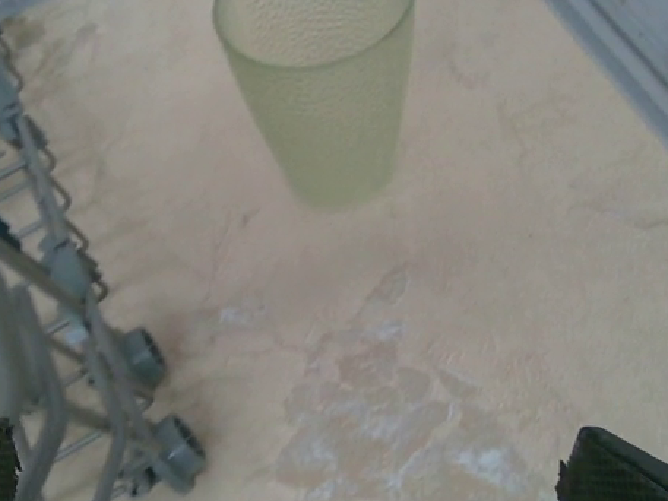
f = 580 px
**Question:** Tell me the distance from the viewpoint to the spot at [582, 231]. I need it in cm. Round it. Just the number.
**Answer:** 29

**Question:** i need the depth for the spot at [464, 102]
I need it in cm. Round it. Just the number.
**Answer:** 34

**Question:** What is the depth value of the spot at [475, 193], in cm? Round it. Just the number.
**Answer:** 31

